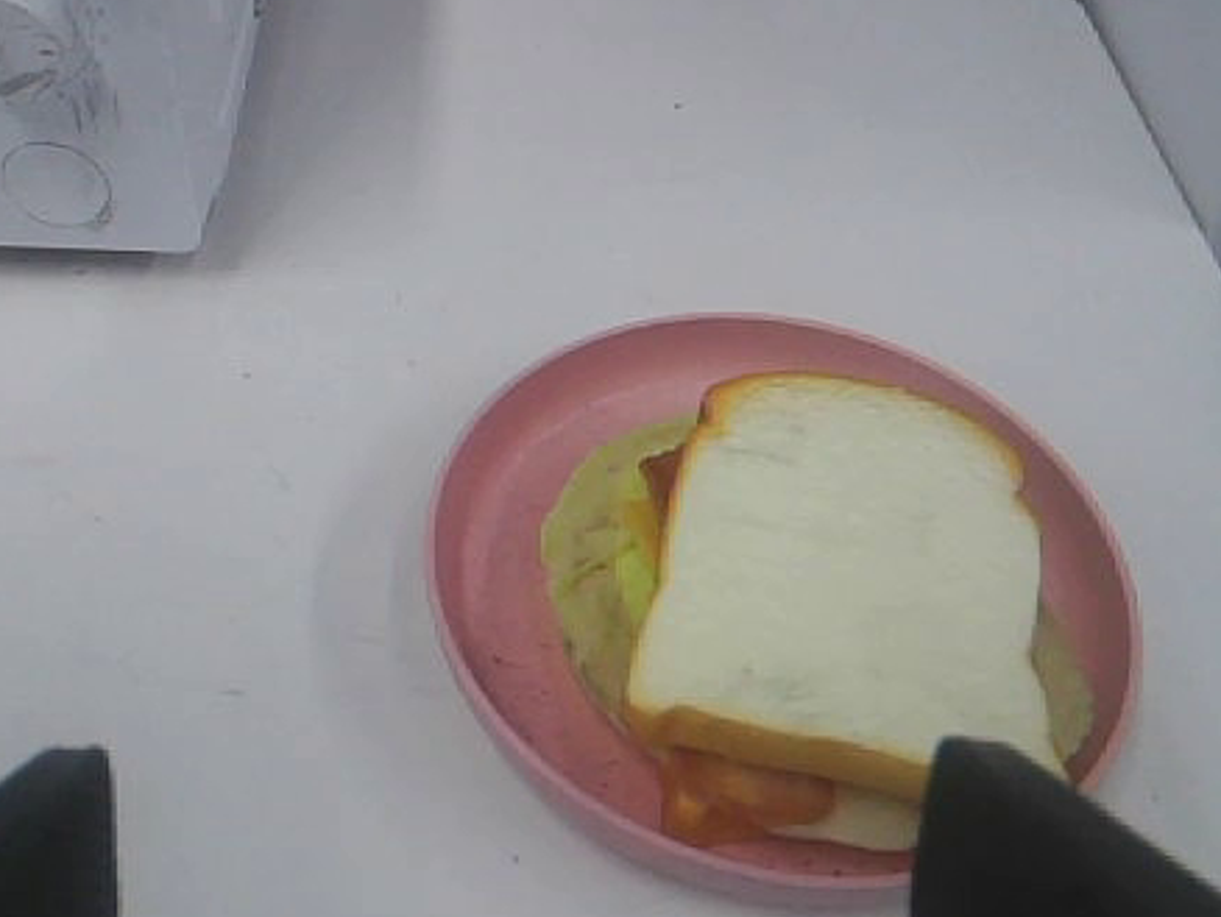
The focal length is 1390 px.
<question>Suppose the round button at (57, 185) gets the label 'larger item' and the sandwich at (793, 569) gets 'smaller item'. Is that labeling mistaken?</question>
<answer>yes</answer>
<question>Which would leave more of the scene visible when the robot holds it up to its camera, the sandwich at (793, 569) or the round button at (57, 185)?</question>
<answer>the round button</answer>
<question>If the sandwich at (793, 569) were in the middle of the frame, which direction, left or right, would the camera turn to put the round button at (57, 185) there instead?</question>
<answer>left</answer>
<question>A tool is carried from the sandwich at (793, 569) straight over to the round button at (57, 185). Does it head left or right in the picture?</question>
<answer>left</answer>
